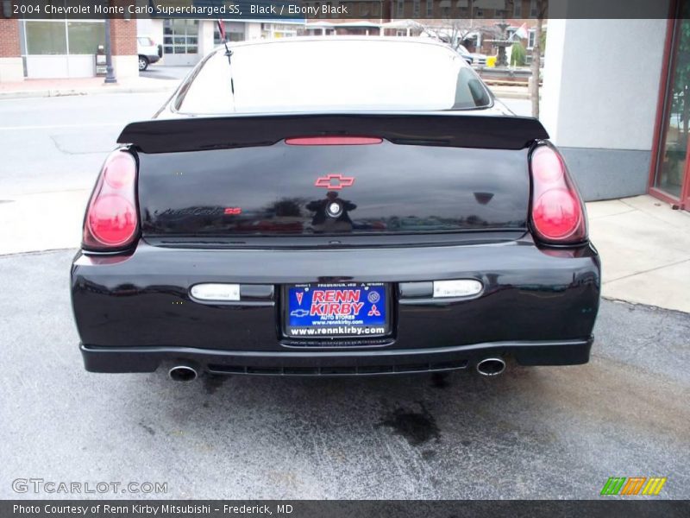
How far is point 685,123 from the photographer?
7109 mm

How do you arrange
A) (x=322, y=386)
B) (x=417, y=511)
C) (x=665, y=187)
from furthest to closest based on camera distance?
(x=665, y=187) → (x=322, y=386) → (x=417, y=511)

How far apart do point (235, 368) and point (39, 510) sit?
0.84 m

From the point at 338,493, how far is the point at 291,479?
203 millimetres

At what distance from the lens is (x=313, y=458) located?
9.89ft

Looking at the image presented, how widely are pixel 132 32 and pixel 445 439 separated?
97.2ft

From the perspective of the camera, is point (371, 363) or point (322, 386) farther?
point (322, 386)

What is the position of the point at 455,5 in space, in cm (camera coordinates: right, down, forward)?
(951, -2173, 6525)

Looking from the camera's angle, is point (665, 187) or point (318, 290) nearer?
point (318, 290)

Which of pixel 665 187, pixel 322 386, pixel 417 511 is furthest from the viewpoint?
pixel 665 187

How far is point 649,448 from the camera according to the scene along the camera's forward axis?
3090 millimetres

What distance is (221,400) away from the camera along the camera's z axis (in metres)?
3.54

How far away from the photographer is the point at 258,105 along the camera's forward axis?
10.4 ft

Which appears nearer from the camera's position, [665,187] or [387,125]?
[387,125]

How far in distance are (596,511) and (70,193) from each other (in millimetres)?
7068

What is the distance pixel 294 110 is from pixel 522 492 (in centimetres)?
170

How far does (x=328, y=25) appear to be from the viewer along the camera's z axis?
227 feet

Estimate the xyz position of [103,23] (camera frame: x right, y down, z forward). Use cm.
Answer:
(-929, -902, 2917)

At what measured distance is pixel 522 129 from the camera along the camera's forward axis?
2.92 m

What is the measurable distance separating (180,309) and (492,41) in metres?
43.9

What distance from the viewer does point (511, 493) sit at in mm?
2764

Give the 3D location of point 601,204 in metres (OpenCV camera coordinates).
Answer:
(2.51, -0.54, 7.45)

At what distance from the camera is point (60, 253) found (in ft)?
19.7
